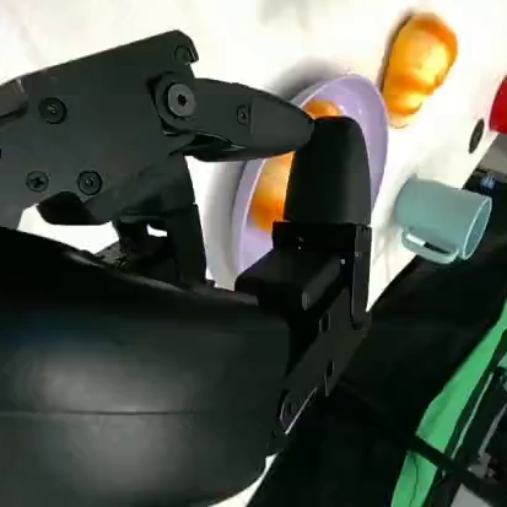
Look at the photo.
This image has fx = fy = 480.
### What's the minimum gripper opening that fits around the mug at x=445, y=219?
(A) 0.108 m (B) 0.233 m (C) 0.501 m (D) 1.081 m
A

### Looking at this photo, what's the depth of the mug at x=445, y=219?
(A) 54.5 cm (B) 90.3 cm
A

